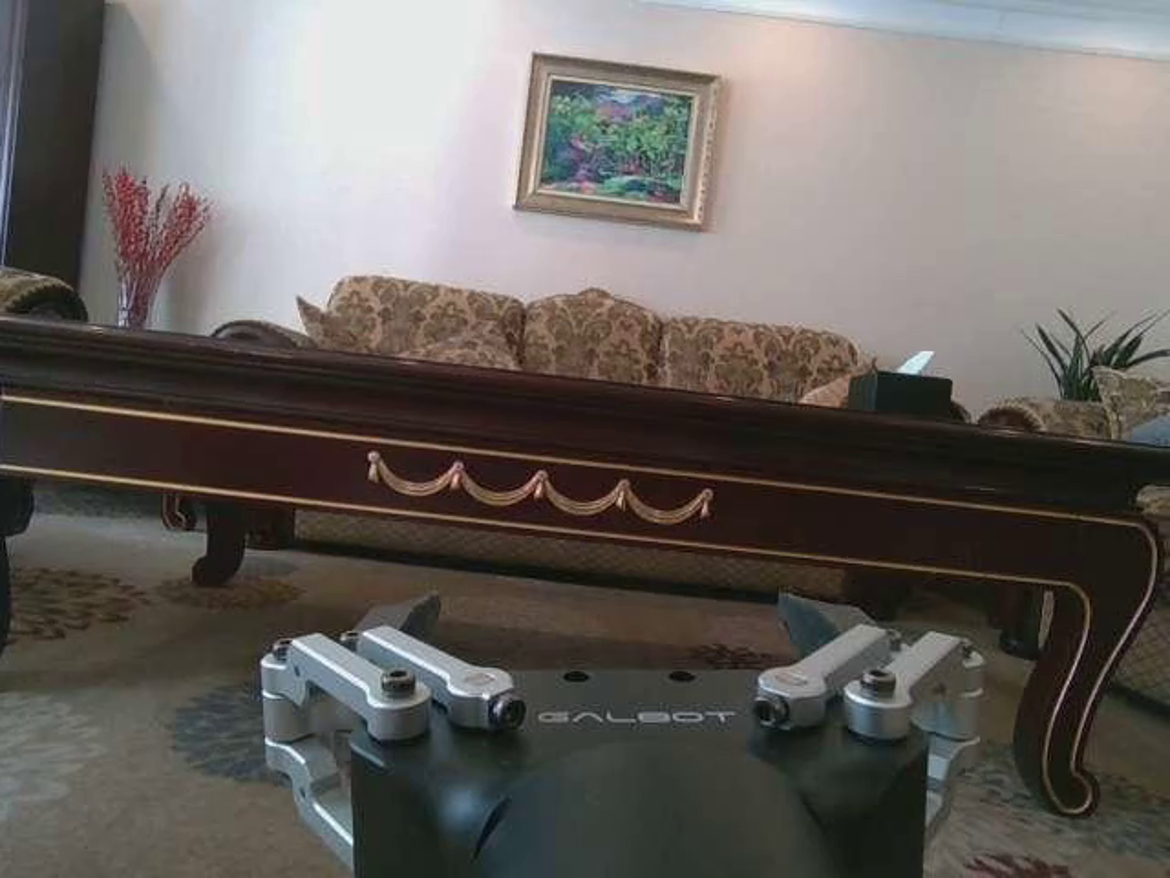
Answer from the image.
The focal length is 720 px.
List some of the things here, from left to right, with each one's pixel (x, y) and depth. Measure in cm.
- floral carpet: [132, 743]; 88.5 cm
- glass vase: [136, 299]; 284.5 cm
- red branch: [150, 233]; 288.5 cm
- patterned throw pillow: [326, 330]; 228.2 cm
- patterned throw pillow: [489, 348]; 260.9 cm
- floral patterned sofa: [589, 333]; 274.5 cm
- framed landscape painting: [604, 139]; 302.3 cm
- black tissue box: [889, 392]; 112.6 cm
- green potted plant: [1072, 359]; 284.9 cm
- patterned throw pillow: [1130, 401]; 174.2 cm
- floral patterned sofa: [1143, 672]; 143.6 cm

